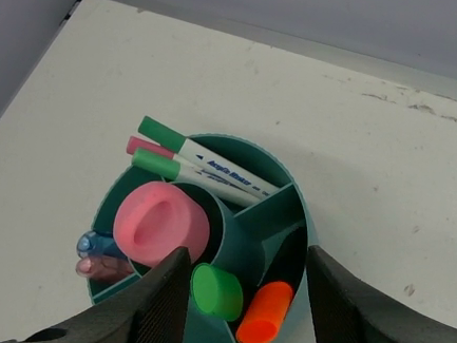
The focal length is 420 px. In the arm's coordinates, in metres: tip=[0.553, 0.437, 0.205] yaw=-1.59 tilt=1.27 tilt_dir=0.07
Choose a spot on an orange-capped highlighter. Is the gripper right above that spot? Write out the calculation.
Orange-capped highlighter: at (265, 313)
Where the gripper would land: (293, 287)
Offset right in the picture ≈ -0.013 m
Offset up in the picture ≈ -0.016 m
Picture right, in the arm's axes = (cos(yaw), sin(yaw)) = (cos(-1.59), sin(-1.59)) = (-0.019, -1.000)
Picture up, in the arm's axes = (-sin(yaw), cos(yaw)) = (1.000, -0.019)
Move = offset right × picture right + offset up × picture up = -0.013 × (-0.019, -1.000) + (-0.016) × (1.000, -0.019) = (-0.016, 0.013) m
New position = tip + move = (0.553, 0.437) + (-0.016, 0.013) = (0.537, 0.450) m
Distance to move = √((-0.016)² + 0.013²) = 0.021 m
Lined up (within 0.02 m)? 0.021 ≥ 0.02, so no
